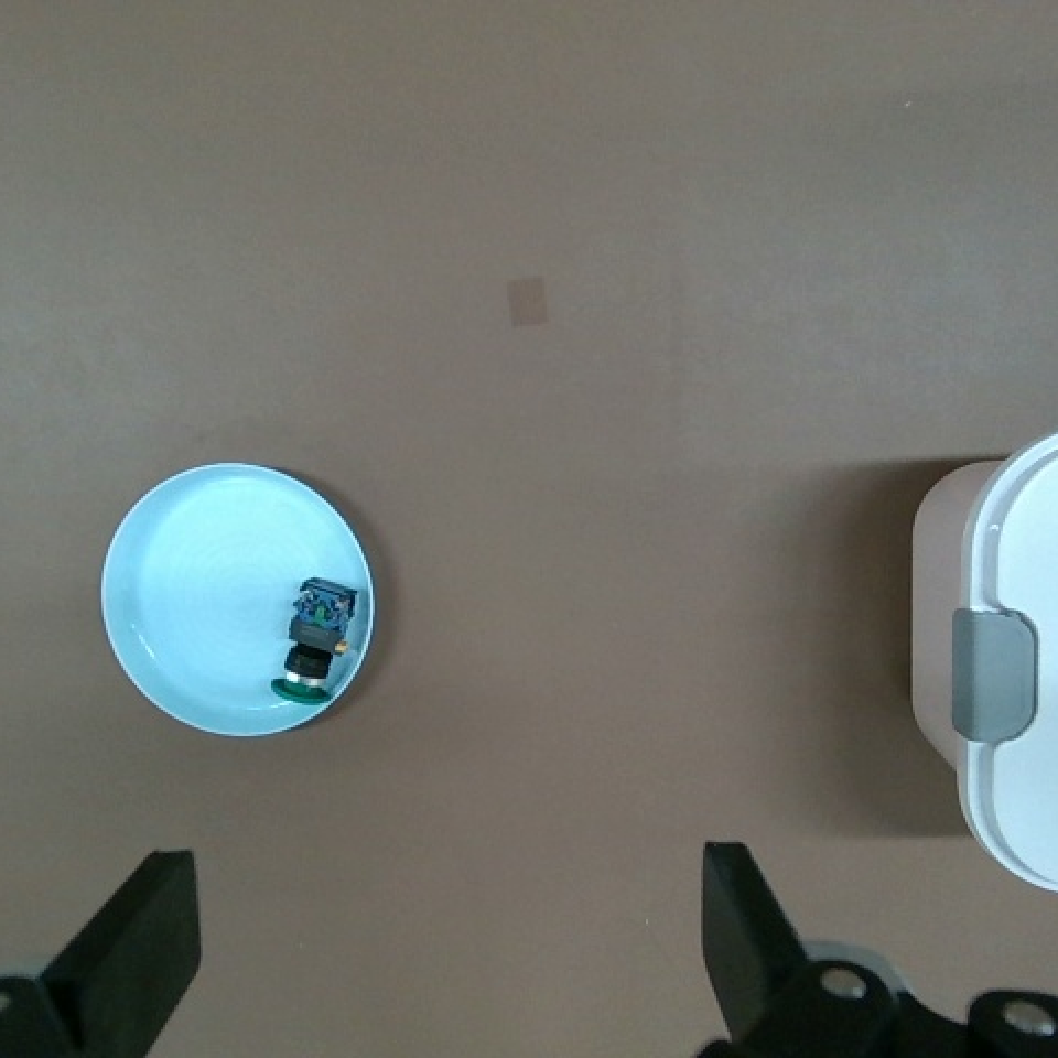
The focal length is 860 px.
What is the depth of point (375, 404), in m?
0.56
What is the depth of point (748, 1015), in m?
0.12
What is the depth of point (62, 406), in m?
0.58
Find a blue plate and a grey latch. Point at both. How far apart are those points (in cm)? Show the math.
Blue plate: at (210, 556), depth ≈ 58.1 cm
Grey latch: at (995, 644), depth ≈ 41.1 cm
Gap across the image ≈ 44.1 cm
Depth gap = 58.1 − 41.1 = 17.0 cm
Distance = √(gap across the image² + depth gap²) = √(44.1² + 17.0²) = 47.3 cm
